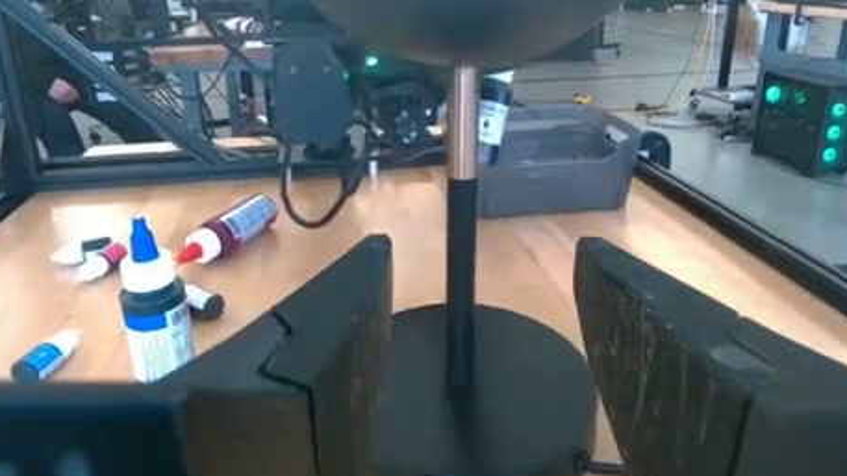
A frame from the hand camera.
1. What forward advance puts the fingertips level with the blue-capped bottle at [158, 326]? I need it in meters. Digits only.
0.183
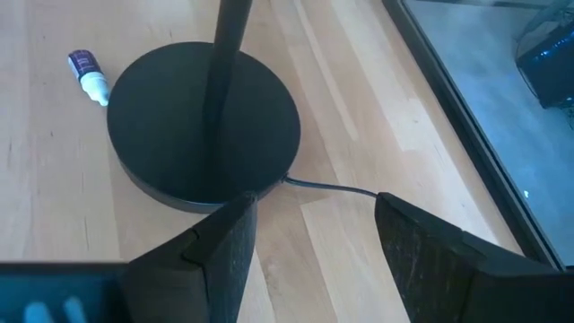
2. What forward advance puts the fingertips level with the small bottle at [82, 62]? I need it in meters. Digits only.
0.143
